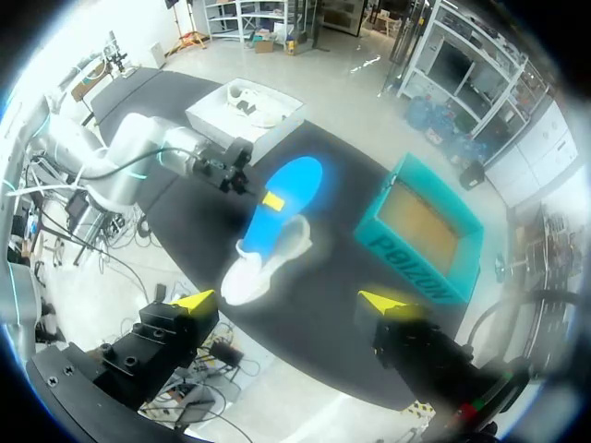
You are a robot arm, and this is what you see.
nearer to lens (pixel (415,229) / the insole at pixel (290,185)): insole at pixel (290,185)
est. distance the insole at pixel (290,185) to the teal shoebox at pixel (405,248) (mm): 308
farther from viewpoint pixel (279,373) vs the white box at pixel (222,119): pixel (279,373)
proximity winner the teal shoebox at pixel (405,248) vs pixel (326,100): teal shoebox at pixel (405,248)
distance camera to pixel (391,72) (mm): 2002
